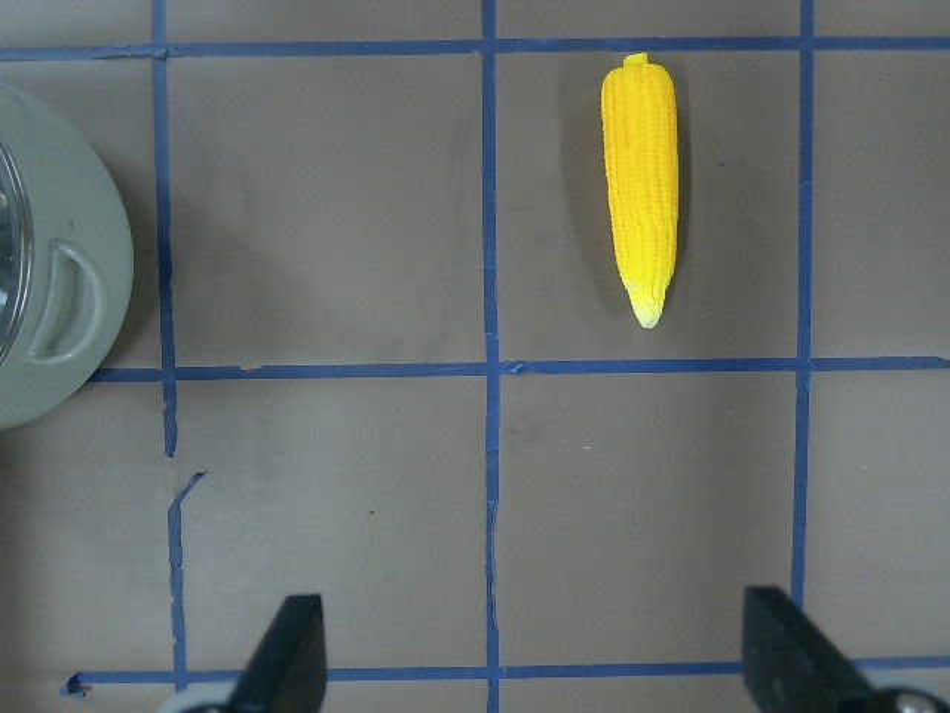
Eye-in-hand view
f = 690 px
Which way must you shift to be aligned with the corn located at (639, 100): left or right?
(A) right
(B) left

(A) right

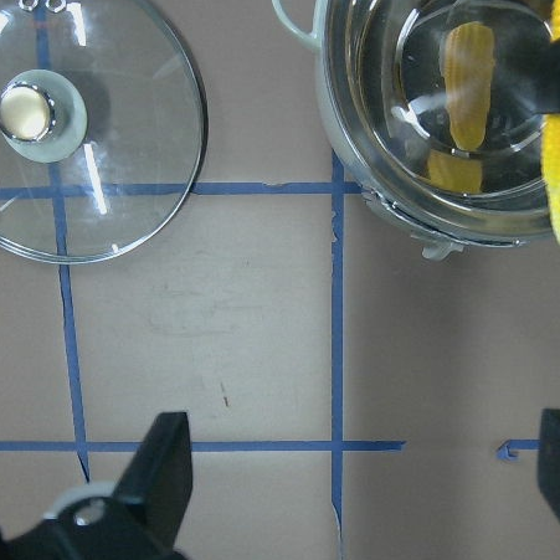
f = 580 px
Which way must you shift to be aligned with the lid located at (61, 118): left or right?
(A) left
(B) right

(A) left

